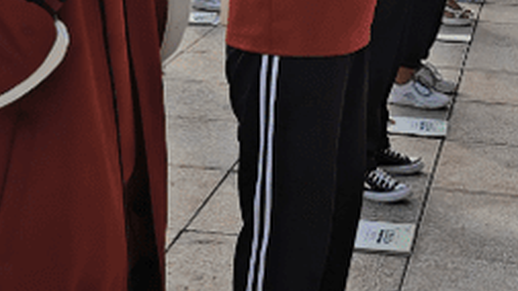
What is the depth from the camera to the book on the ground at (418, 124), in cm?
641.8
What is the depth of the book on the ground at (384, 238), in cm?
481.6
